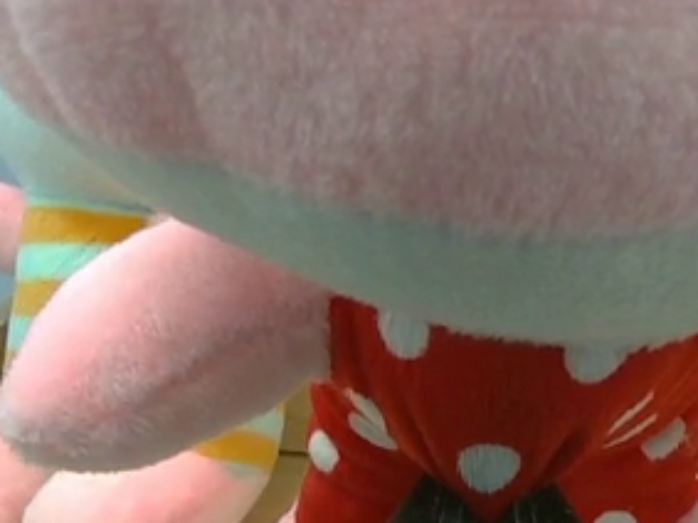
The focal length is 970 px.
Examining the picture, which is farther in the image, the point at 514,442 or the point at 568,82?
the point at 514,442

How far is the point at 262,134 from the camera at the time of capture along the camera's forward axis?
7.3cm

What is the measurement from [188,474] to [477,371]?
0.146 meters

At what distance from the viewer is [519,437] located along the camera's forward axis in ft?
0.367

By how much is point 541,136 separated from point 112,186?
19.9 cm

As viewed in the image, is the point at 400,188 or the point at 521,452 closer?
the point at 400,188

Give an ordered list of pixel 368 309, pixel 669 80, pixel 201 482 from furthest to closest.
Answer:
pixel 201 482, pixel 368 309, pixel 669 80

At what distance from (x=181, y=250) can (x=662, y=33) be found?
0.228 feet

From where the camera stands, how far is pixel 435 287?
0.079m

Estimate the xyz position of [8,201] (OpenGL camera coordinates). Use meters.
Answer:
(-0.096, 0.016, -0.296)

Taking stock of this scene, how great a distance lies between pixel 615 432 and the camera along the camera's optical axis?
4.60 inches

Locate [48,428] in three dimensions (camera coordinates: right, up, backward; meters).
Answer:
(-0.033, -0.018, -0.111)

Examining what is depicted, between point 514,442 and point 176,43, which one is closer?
point 176,43

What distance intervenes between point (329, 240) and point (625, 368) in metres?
0.046

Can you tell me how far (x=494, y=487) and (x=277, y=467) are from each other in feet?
0.569

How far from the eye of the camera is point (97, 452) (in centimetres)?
11.2

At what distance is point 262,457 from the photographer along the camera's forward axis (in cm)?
26.1

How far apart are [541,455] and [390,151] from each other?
0.187 feet

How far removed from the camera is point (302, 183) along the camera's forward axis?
0.241 feet

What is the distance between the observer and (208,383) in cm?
11.5

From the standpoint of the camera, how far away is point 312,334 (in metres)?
0.118

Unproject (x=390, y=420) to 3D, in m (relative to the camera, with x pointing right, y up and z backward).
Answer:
(0.005, -0.020, -0.119)

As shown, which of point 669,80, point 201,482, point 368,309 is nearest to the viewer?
point 669,80
